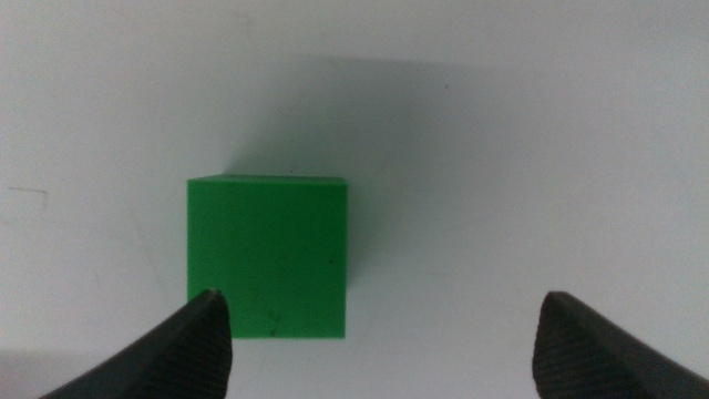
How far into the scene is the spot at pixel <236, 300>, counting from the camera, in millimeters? The camera is 155 mm from the spot at pixel <236, 300>.
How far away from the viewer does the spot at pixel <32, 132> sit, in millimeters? It's roughly 195 mm from the lens.
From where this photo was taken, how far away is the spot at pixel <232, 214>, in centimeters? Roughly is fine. I'd estimate 15 cm.
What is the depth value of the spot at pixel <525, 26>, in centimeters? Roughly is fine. Roughly 21 cm from the viewpoint.
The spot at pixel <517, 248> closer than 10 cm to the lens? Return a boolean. False
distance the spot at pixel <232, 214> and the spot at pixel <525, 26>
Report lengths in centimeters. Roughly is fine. Around 14 cm.
